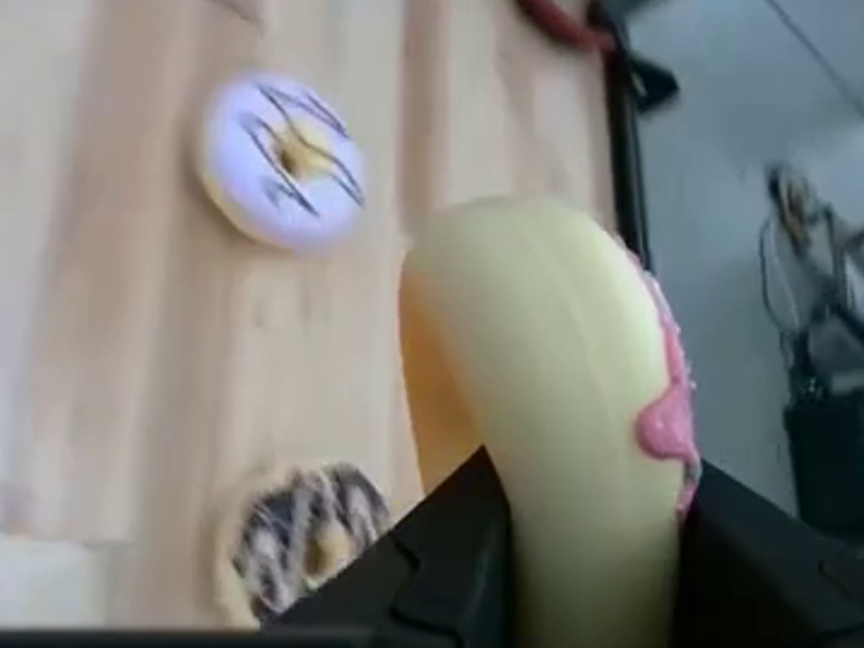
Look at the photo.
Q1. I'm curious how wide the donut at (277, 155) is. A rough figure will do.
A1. around 3 inches

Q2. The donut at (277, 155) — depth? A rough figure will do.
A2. around 14 inches

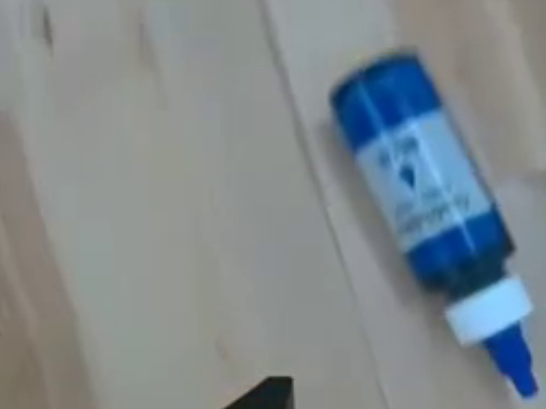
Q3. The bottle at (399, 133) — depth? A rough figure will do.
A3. around 9 inches

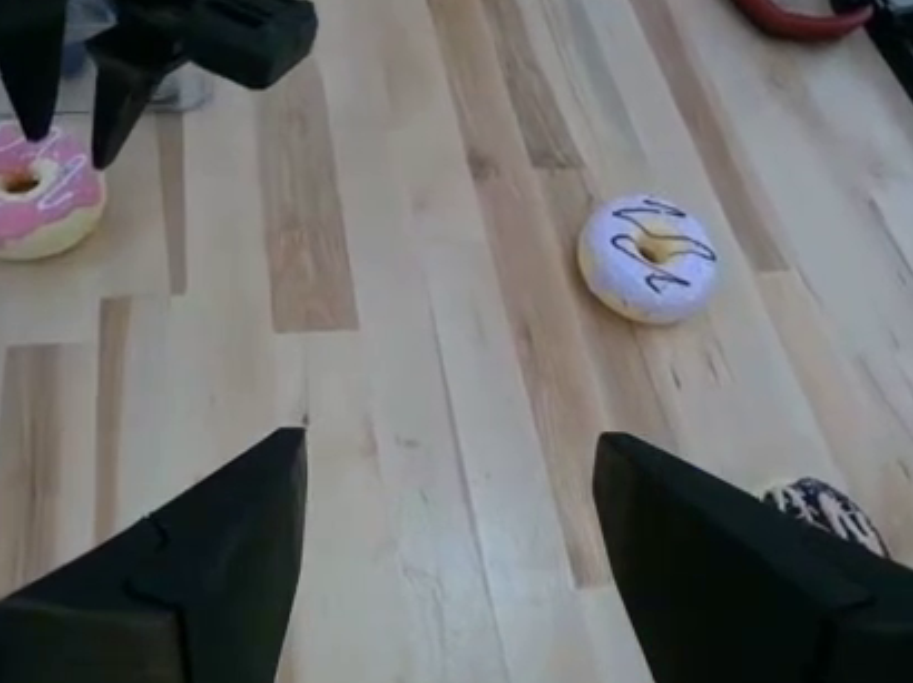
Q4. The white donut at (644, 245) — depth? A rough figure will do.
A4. around 17 inches

